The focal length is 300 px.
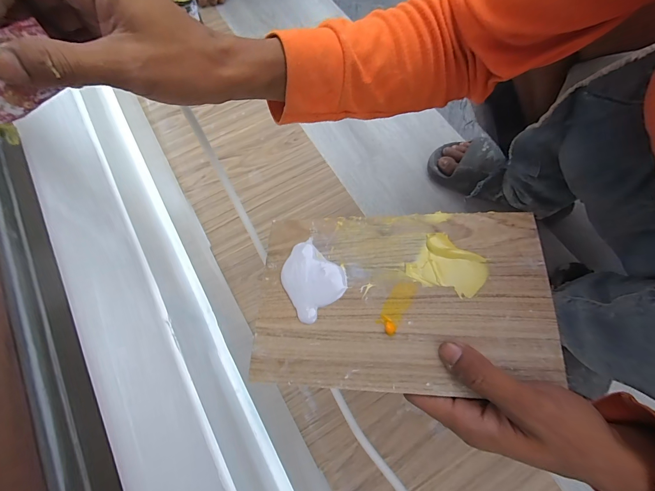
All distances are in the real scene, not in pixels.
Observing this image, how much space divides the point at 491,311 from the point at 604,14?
0.794ft

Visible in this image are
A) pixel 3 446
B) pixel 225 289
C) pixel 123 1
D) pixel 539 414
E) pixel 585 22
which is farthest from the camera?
pixel 225 289

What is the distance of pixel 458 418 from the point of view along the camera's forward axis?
0.21m

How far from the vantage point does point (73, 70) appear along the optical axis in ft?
0.55

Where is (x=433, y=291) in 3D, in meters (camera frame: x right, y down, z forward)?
(0.090, 0.039, 0.255)

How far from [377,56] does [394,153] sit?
1.478 ft

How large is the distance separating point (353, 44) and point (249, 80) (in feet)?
0.32

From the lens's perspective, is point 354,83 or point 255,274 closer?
point 354,83

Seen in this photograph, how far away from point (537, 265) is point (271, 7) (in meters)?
1.02

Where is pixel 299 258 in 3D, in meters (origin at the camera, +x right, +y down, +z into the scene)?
(-0.027, 0.013, 0.288)

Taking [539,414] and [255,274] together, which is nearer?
[539,414]

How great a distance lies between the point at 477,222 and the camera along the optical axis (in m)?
0.28

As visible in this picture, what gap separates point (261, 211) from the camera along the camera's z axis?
2.146ft

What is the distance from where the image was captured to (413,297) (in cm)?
25.6

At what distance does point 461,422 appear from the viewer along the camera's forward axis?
0.21 metres

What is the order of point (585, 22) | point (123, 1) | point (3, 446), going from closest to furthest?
1. point (3, 446)
2. point (123, 1)
3. point (585, 22)

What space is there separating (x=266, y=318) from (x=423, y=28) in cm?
30.4

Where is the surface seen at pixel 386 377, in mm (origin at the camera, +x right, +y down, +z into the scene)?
(46, 103, 235)

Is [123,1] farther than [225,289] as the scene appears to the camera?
No

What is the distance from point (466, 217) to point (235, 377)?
0.31 metres

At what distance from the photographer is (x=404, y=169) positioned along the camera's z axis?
69.0 centimetres

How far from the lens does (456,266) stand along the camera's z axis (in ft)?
0.85

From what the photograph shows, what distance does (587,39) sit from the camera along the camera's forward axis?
0.819ft
